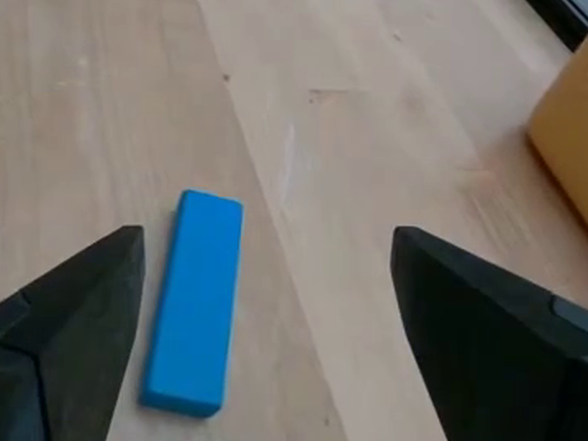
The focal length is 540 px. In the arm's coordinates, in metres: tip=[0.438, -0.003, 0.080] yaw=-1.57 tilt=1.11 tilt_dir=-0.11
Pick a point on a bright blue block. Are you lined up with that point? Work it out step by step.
Bright blue block: at (184, 382)
Going straight down, the gripper lands at: (197, 374)
Error right in the picture ≈ -0.004 m
Error up in the picture ≈ -0.003 m
Picture right, in the arm's axes = (cos(yaw), sin(yaw)) = (cos(-1.57), sin(-1.57)) = (0.001, -1.000)
Picture up, in the arm's axes = (-sin(yaw), cos(yaw)) = (1.000, 0.001)
Move = error right × picture right + error up × picture up = -0.004 × (0.001, -1.000) + (-0.003) × (1.000, 0.001) = (-0.003, 0.004) m
New position = tip + move = (0.438, -0.003) + (-0.003, 0.004) = (0.435, 0.001) m
Length of the move = √((-0.003)² + 0.004²) = 0.005 m
Lined up (within 0.02 m)? 0.005 < 0.02, so yes
